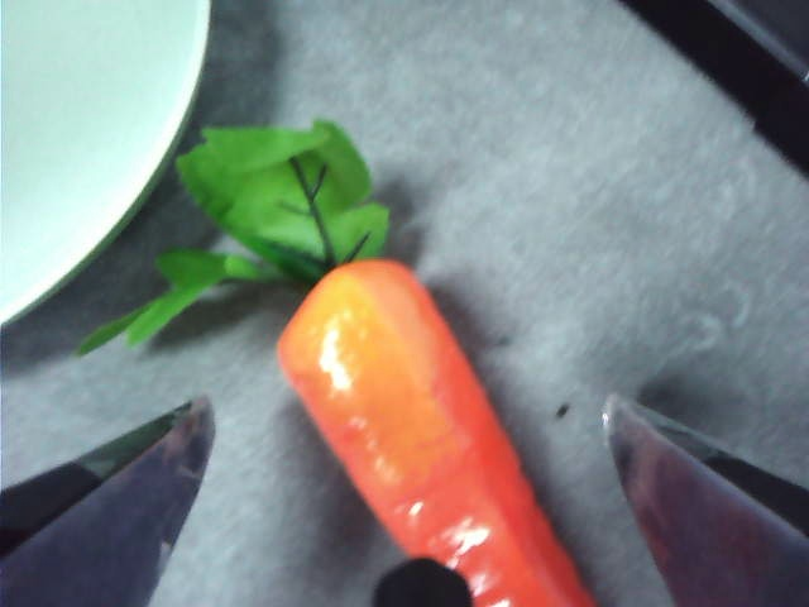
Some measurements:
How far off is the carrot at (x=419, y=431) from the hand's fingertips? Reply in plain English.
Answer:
The carrot at (x=419, y=431) lies roughly 1.1 cm from the fingertips.
